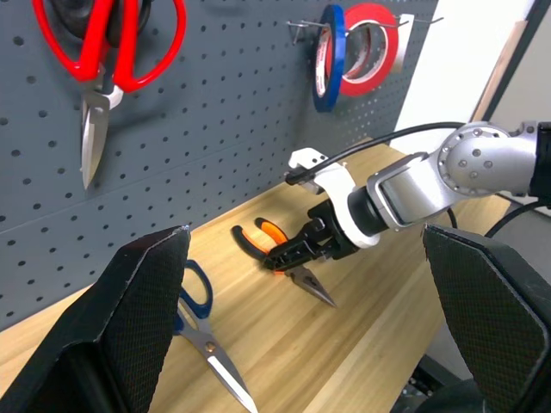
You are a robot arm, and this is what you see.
Calculate the distance from the surface at (28, 76) to the surface at (264, 114). Answer in millimetres. Format: JSON
=> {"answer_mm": 254}
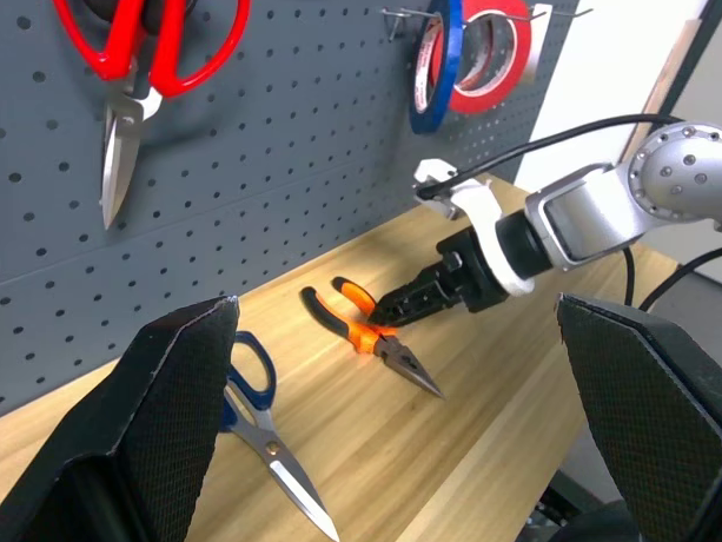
Calculate the distance from the surface at (704, 183) to the surface at (132, 14). Answer in millimetres. Format: JSON
=> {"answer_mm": 312}
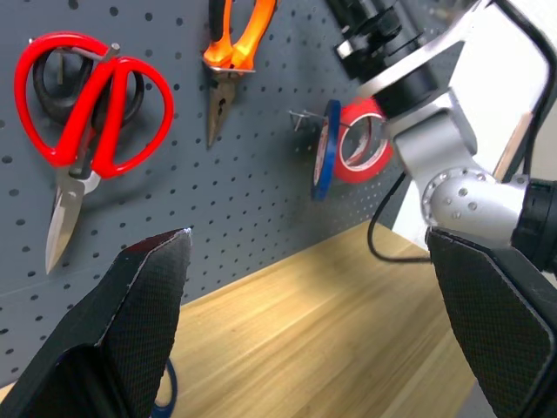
Calculate the distance from the surface at (268, 353) to the surface at (50, 103). Answer in millimetres. Format: JSON
=> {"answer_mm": 314}
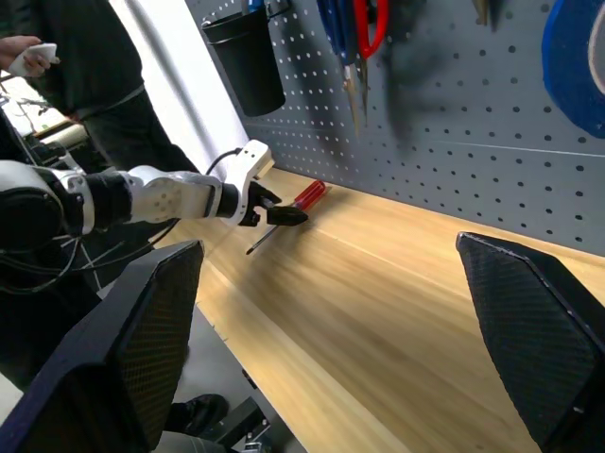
Calculate the distance from the surface at (94, 199) to the surface at (494, 119). Answer in millimetres. Format: JSON
=> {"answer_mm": 375}
